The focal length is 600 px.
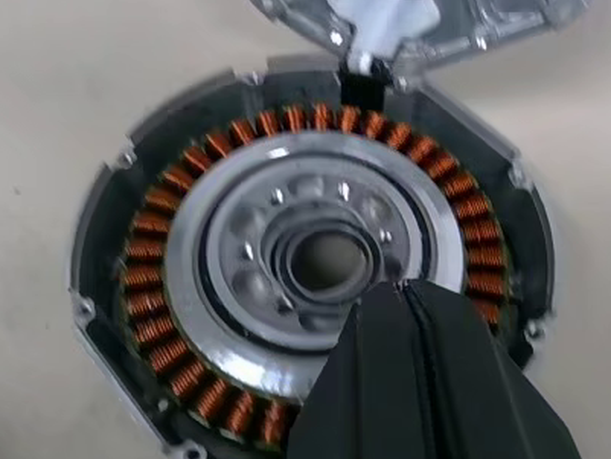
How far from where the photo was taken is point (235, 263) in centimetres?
11.9

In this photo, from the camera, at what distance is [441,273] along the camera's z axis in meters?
0.117

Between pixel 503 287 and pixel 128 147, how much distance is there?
0.082 metres

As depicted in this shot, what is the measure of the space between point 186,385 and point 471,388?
0.195ft

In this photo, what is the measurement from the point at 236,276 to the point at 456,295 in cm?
4.8

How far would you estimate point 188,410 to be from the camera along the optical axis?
0.107 meters

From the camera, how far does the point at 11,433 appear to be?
127 mm

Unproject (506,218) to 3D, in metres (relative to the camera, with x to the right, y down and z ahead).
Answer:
(0.042, -0.002, 0.124)

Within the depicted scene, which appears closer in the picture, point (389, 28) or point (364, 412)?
point (364, 412)

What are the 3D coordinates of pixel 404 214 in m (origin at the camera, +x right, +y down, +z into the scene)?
(0.020, -0.003, 0.123)

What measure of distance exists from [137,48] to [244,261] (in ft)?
0.306

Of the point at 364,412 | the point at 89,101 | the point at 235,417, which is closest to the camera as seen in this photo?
the point at 364,412

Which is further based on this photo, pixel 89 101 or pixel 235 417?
pixel 89 101

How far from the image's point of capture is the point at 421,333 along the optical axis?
7.6cm

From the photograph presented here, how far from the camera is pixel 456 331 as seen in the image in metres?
0.075

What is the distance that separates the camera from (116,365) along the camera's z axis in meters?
0.109

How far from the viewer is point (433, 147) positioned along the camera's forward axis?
0.135 metres

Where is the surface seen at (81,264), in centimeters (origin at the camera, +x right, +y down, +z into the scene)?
(-4.2, 0.7, 11.5)

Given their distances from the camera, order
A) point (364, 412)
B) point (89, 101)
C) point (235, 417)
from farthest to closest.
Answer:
1. point (89, 101)
2. point (235, 417)
3. point (364, 412)

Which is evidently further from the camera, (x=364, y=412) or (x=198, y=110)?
(x=198, y=110)

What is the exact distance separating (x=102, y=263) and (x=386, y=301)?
6.1 cm

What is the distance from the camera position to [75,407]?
130 mm

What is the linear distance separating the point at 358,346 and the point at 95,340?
0.056 metres
